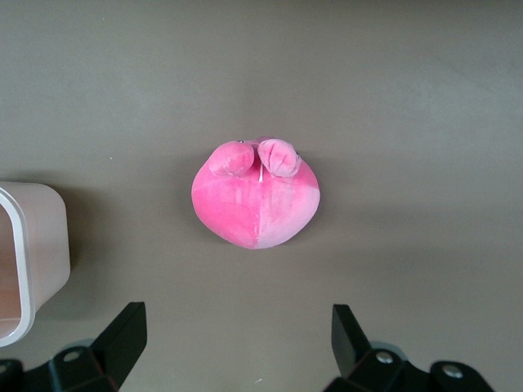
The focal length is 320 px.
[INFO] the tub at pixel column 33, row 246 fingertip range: 40.9 cm
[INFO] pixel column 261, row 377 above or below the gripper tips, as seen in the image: below
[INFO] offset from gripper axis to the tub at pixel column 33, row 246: 30.5 cm left, 3.9 cm down
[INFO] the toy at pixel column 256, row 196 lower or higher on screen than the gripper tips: higher
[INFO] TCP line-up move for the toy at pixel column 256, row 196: 0.4 cm right, 3.2 cm up
